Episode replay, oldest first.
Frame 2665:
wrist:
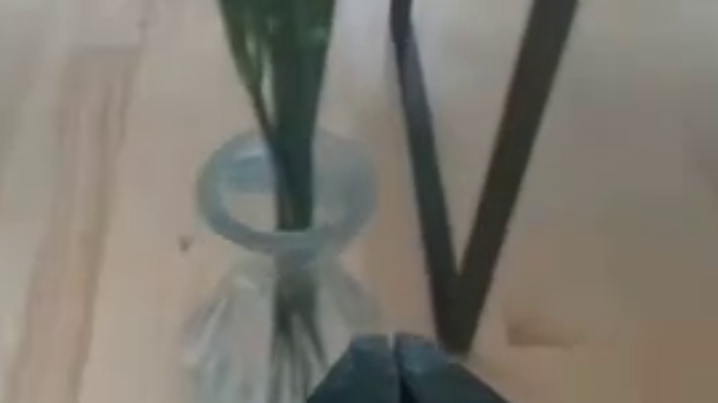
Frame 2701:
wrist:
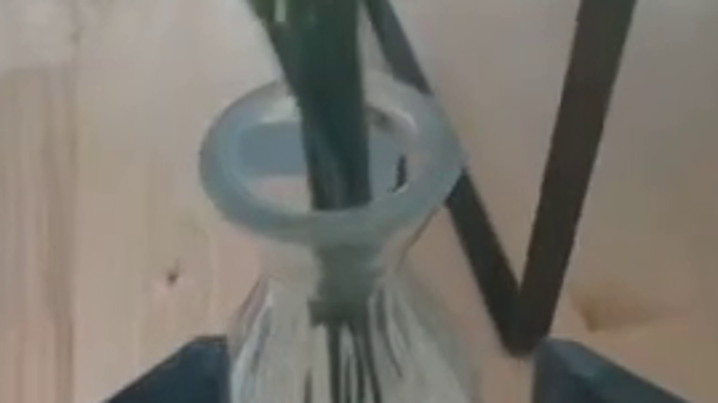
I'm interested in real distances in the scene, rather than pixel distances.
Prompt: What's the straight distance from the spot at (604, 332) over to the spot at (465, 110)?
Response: ~0.10 meters

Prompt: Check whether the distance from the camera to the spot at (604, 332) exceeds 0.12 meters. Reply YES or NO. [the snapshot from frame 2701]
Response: YES

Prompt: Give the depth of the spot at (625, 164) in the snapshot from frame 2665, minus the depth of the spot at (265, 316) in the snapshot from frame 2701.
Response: 0.22 meters

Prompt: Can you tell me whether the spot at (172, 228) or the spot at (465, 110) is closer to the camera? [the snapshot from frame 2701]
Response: The spot at (172, 228)

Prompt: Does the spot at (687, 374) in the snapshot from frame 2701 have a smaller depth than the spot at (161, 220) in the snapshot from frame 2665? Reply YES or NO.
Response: YES

